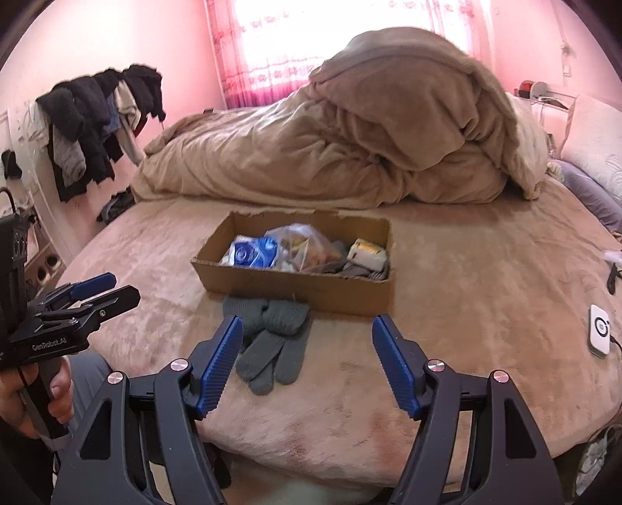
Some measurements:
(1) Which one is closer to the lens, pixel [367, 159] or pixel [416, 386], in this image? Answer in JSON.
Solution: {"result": "pixel [416, 386]"}
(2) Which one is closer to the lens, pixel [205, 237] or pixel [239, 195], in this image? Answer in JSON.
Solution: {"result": "pixel [205, 237]"}
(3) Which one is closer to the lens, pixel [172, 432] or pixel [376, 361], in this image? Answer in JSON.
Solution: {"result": "pixel [172, 432]"}
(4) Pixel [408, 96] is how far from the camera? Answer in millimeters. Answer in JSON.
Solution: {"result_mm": 288}
